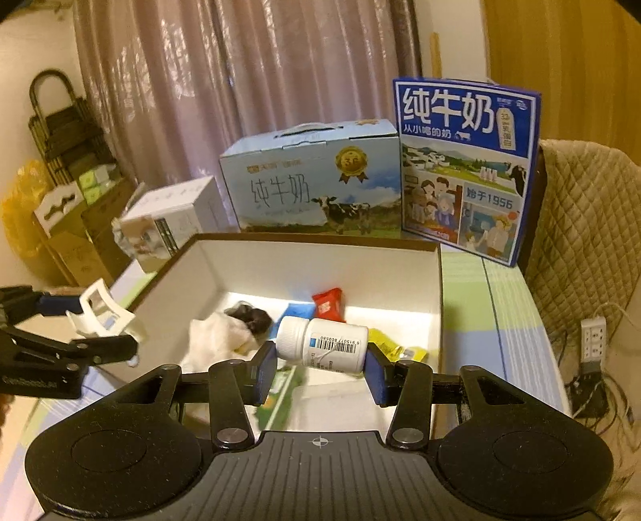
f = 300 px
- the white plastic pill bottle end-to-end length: 39 millimetres
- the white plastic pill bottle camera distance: 126 millimetres
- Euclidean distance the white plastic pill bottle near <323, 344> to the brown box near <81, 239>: 1226 millimetres
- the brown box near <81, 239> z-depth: 891 millimetres
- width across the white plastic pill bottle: 22 millimetres
